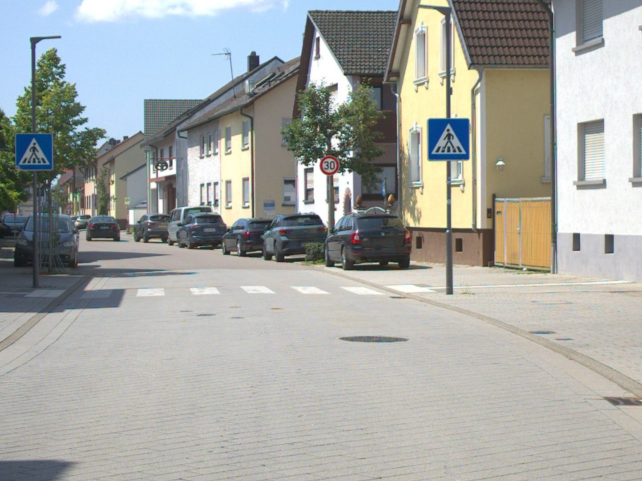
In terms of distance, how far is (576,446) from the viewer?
9.72 m

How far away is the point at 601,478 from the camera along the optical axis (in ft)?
28.0

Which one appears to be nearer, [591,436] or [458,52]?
[591,436]

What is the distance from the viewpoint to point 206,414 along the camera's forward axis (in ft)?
36.4

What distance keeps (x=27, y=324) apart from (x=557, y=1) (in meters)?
18.0

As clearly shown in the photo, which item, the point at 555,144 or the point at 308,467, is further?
the point at 555,144

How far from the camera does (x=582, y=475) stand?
868cm

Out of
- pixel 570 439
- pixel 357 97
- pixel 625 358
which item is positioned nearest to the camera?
pixel 570 439

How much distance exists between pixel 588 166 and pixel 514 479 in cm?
2538

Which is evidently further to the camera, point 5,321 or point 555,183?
point 555,183

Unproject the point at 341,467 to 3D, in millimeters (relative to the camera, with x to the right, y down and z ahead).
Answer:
(116, 1306, 8820)

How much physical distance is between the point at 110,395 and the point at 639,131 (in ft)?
64.0

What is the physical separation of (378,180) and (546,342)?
29156 mm

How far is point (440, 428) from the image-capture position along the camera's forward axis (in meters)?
10.4

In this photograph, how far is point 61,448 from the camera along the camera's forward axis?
384 inches

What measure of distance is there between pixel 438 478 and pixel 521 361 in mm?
6756

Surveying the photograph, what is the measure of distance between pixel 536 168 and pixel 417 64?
7958 millimetres

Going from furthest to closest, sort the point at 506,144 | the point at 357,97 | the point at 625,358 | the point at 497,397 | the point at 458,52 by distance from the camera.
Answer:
the point at 357,97 → the point at 458,52 → the point at 506,144 → the point at 625,358 → the point at 497,397

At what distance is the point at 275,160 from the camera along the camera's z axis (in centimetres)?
7065

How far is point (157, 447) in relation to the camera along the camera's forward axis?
9645mm

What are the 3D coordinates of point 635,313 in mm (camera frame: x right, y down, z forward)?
(4313, 1002, 20833)

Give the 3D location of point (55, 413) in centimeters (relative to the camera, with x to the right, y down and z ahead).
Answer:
(-199, 129, 1147)

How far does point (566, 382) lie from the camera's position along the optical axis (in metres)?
13.3
